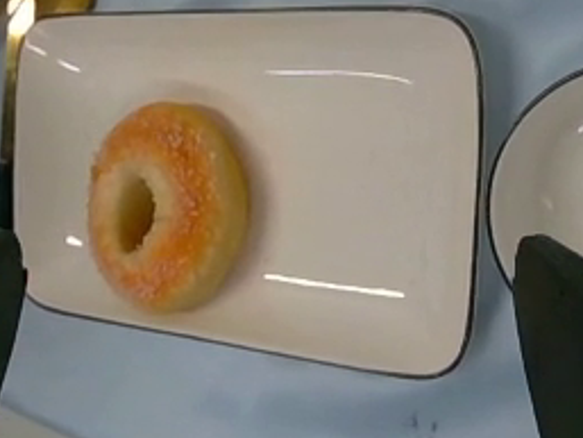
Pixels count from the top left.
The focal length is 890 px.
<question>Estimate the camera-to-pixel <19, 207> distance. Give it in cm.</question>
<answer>about 47.5 centimetres</answer>
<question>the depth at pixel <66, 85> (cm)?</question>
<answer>about 45.7 centimetres</answer>
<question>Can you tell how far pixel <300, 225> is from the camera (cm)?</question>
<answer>about 40.7 centimetres</answer>
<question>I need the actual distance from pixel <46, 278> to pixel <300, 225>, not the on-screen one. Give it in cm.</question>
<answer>about 15.0 centimetres</answer>
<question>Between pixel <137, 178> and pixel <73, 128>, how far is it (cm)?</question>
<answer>about 6.7 centimetres</answer>
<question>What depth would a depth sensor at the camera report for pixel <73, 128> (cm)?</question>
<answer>about 46.3 centimetres</answer>
